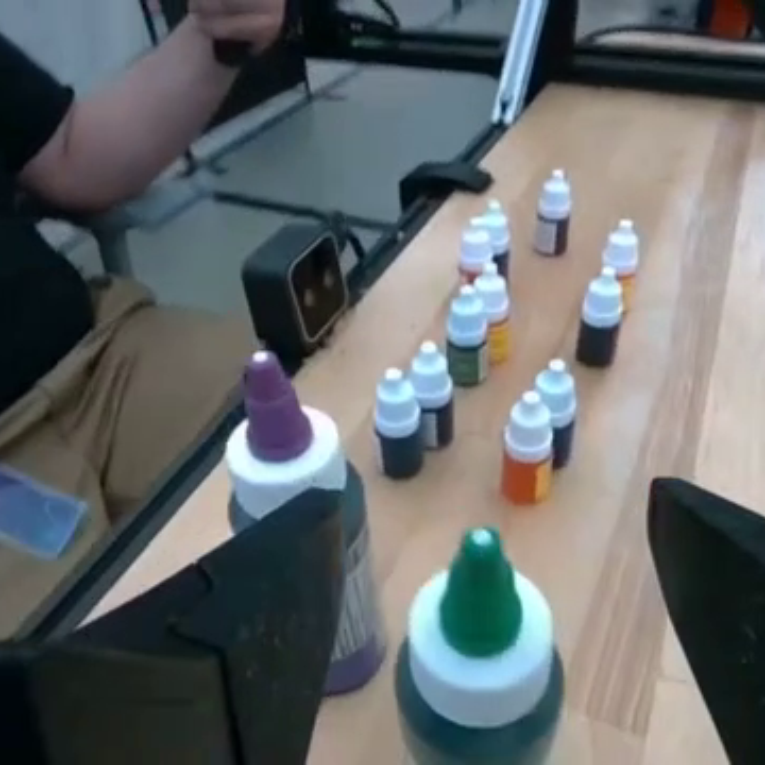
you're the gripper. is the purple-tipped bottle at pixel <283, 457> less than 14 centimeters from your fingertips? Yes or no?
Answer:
yes
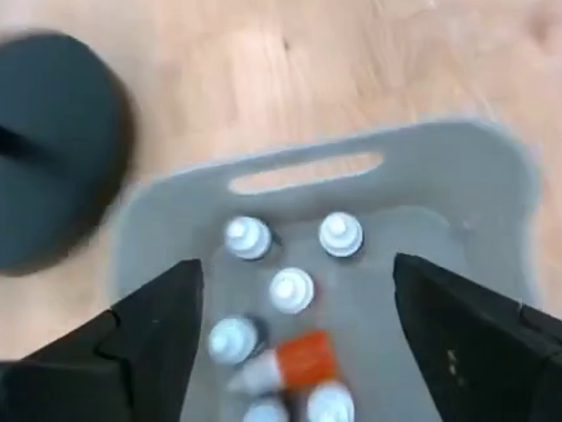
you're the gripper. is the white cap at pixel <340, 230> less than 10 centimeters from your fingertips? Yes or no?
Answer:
yes
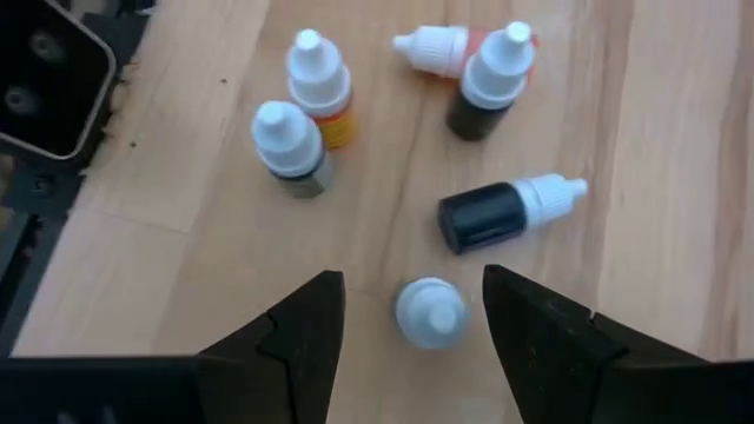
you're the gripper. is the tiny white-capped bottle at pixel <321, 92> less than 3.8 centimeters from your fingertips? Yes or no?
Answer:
no
